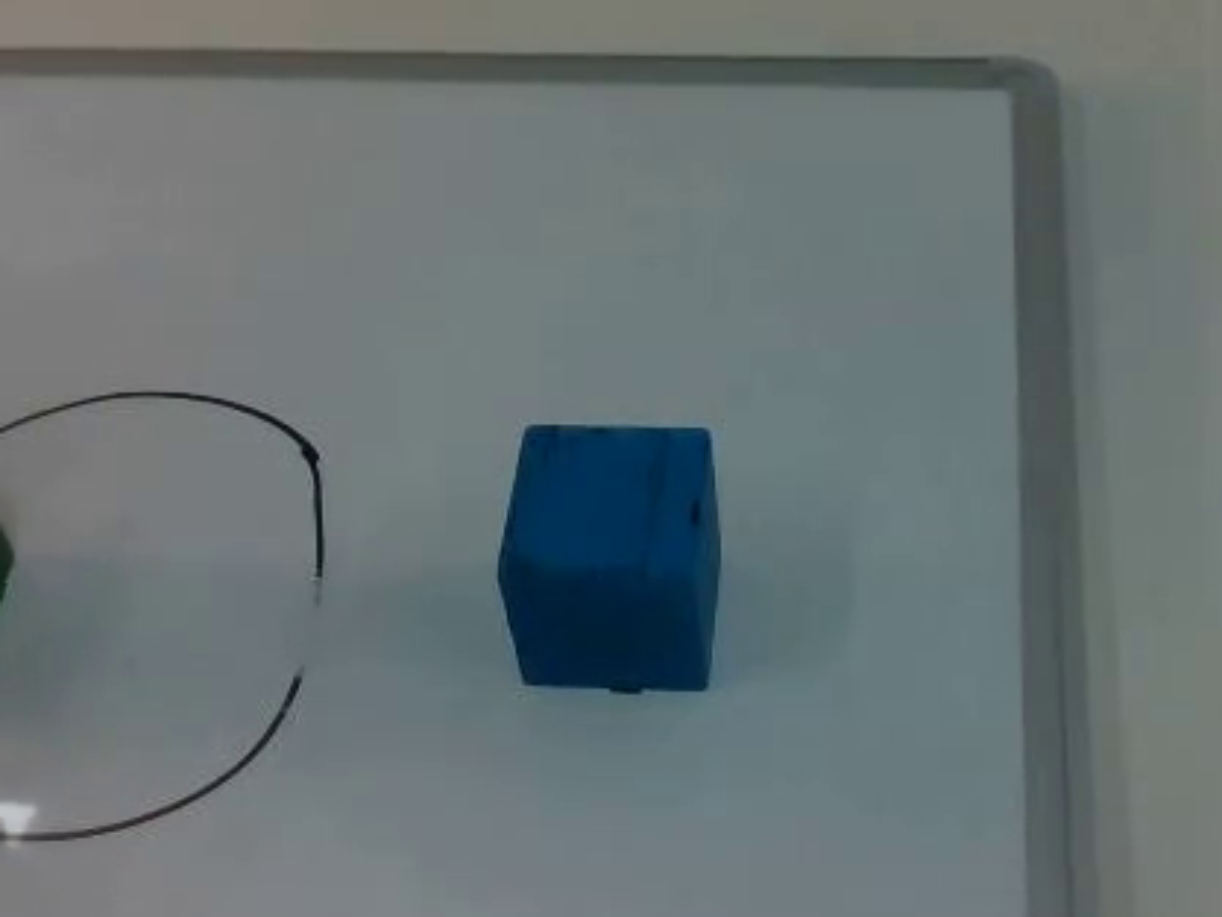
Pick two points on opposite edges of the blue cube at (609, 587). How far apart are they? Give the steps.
True size: about 6.8 cm
Endpoints: (609, 429), (609, 689)
Size in pixels = 689 - 429 = 260 px
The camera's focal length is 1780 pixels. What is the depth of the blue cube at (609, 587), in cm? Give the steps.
Distance from the camera = focal length * true size / size in pixels = 1780 * 6.8 / 260 = 46.6 cm
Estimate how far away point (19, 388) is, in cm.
55.5
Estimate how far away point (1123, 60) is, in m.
0.645
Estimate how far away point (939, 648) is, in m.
0.474
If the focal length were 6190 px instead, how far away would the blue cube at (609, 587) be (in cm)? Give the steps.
Distance from the camera = focal length * true size / size in pixels = 6190 * 6.8 / 260 = 161.9 cm
